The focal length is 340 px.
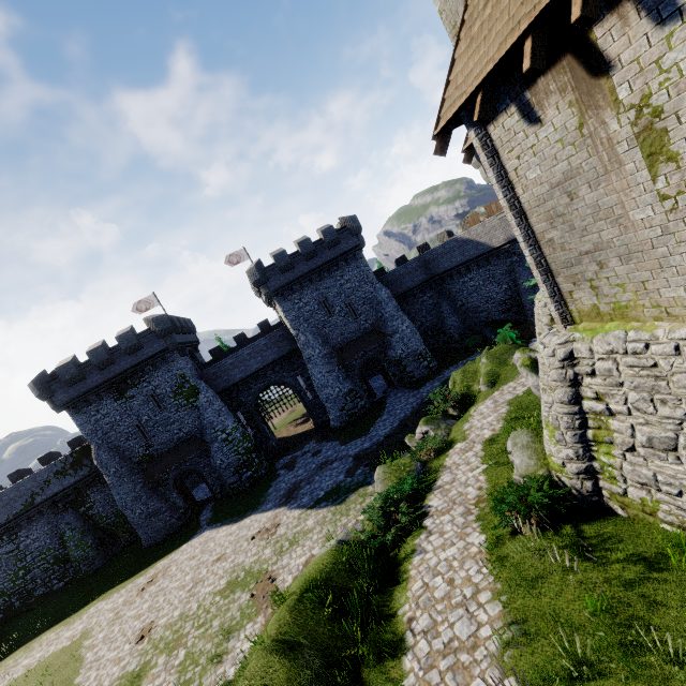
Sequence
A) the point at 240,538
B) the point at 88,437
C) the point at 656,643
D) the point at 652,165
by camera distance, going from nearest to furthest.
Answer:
the point at 652,165
the point at 656,643
the point at 240,538
the point at 88,437

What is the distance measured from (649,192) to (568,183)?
1.40 m

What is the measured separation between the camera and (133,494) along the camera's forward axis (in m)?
29.4

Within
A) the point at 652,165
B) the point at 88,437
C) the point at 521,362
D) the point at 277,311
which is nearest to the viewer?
the point at 652,165

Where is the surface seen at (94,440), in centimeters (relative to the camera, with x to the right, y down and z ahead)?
(-2125, 831, 2938)

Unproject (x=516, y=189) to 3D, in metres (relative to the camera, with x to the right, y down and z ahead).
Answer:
(3.94, -3.50, 7.80)

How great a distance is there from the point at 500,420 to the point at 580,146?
12165 millimetres

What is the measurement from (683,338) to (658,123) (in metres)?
3.57

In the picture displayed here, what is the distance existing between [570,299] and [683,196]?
3071mm

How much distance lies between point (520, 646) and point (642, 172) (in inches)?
333

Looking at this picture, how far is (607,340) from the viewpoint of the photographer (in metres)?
7.31

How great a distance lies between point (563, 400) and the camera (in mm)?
8539

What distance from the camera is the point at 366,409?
3347 centimetres

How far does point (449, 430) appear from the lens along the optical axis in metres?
17.9

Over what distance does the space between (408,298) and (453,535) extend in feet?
95.3

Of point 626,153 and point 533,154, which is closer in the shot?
point 626,153

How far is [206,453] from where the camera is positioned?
3133 cm

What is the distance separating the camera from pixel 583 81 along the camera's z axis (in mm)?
5602

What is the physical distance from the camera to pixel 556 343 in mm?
8352

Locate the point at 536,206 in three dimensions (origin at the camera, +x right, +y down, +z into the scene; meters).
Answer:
(4.27, -3.01, 7.57)

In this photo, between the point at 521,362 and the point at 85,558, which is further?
the point at 85,558

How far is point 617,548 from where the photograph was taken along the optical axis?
746 cm

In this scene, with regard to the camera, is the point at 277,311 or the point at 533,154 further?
the point at 277,311
